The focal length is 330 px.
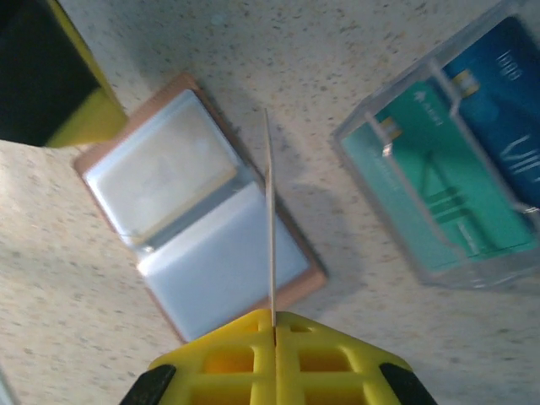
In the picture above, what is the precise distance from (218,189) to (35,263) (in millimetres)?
156

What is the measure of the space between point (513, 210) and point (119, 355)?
0.253m

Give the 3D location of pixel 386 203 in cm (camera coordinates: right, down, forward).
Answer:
(6.6, -0.1, 19.0)

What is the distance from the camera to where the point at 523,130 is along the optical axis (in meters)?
0.140

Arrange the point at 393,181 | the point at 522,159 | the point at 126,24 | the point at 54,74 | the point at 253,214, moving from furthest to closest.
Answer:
the point at 126,24, the point at 253,214, the point at 393,181, the point at 522,159, the point at 54,74

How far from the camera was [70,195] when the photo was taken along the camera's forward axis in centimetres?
23.4

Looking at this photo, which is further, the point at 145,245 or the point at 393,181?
the point at 145,245

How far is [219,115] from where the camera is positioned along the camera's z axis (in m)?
0.212

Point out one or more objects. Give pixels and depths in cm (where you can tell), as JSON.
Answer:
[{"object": "card", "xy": [270, 210]}, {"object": "tray", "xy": [473, 268], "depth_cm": 16.8}]

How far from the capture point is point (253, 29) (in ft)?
0.675

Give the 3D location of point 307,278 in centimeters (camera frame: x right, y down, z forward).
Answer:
(2.2, 4.4, 19.9)

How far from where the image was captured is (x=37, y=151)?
238 mm

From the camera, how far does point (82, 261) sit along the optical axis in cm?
23.4

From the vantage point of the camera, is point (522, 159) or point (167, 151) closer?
point (522, 159)

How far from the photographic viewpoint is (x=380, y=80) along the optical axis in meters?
0.193

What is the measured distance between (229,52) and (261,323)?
18.2 cm

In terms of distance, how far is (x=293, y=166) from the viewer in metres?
0.204

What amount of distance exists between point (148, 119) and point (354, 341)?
19.8cm
